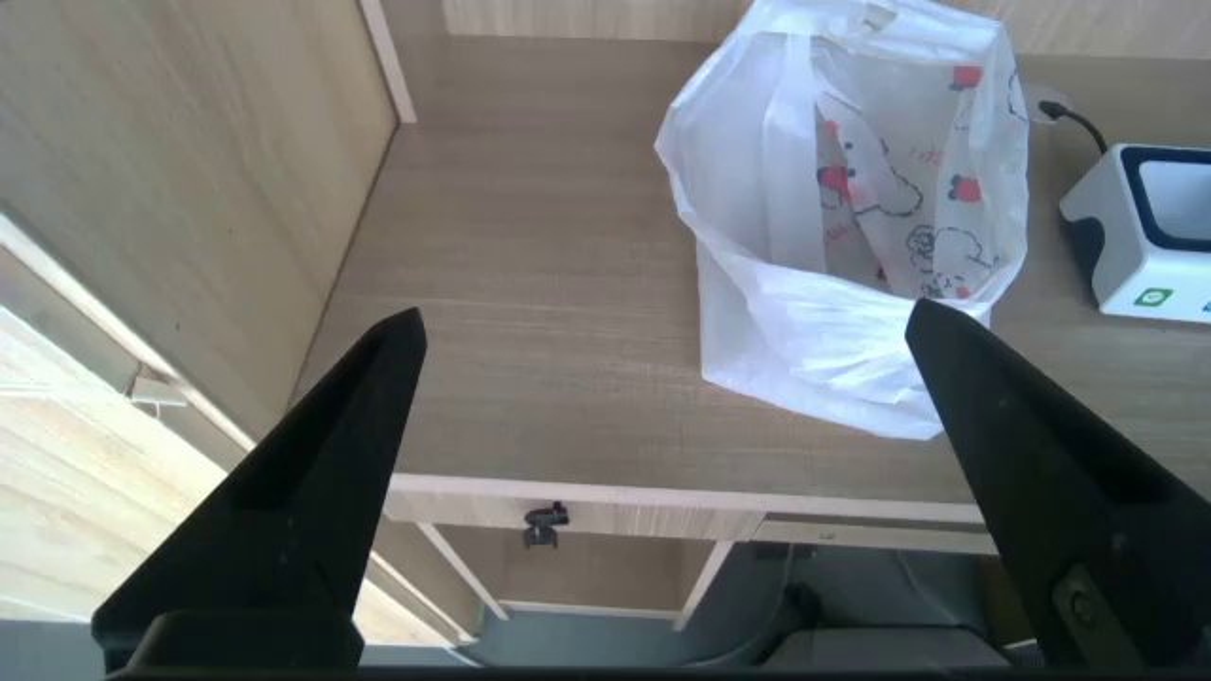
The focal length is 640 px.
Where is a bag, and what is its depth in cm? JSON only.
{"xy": [852, 209], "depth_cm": 46.8}
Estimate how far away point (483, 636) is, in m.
0.94
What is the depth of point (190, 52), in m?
0.29
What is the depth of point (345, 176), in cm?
44.8
